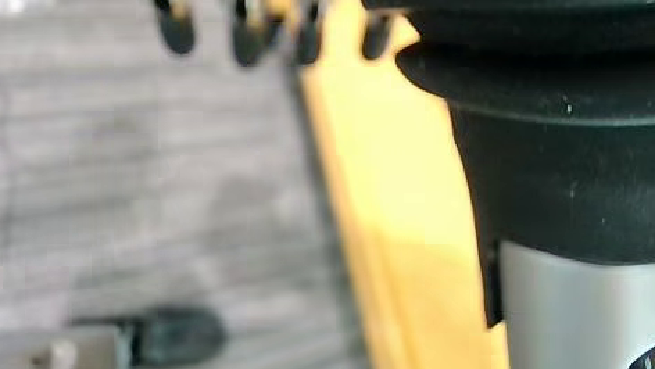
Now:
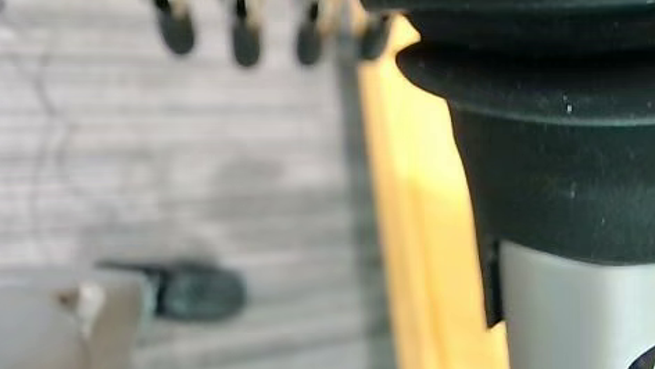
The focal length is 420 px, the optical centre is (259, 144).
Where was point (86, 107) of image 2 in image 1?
[44, 165]
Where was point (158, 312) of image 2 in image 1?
[135, 363]
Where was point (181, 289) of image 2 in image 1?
[156, 336]
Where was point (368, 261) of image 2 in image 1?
[341, 280]
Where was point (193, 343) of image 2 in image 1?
out of view
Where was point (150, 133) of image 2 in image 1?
[112, 183]
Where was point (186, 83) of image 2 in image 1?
[143, 129]
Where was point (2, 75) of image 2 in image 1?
out of view
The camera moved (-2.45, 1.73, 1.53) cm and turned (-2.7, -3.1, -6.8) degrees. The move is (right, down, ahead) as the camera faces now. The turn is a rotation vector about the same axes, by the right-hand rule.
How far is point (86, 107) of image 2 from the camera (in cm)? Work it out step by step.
In image 1: (44, 165)
Lens distortion: small
Without the rotation = (44, 165) rotated by (2.7, 3.1, 6.8) degrees = (72, 121)
Disparity in x = 72 - 86 = -14 px
Pixels from centre = 72 - 259 = -187 px
Depth = (focal length * move right - pixels from centre * move ahead) / disparity = (420 * (-2.45) - (-187) * 1.53) / (-14) = (-1029 - (-286.11)) / (-14) = -742.89 / (-14) = 53.1 cm
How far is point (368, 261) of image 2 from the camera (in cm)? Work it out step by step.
In image 1: (341, 280)
Lens distortion: small
Without the rotation = (341, 280) rotated by (2.7, 3.1, 6.8) degrees = (348, 270)
Disparity in x = 348 - 368 = -20 px
Pixels from centre = 348 - 259 = 89 px
Depth = (focal length * move right - pixels from centre * move ahead) / disparity = (420 * (-2.45) - 89 * 1.53) / (-20) = (-1029 - 136.17) / (-20) = -1165.17 / (-20) = 58.3 cm
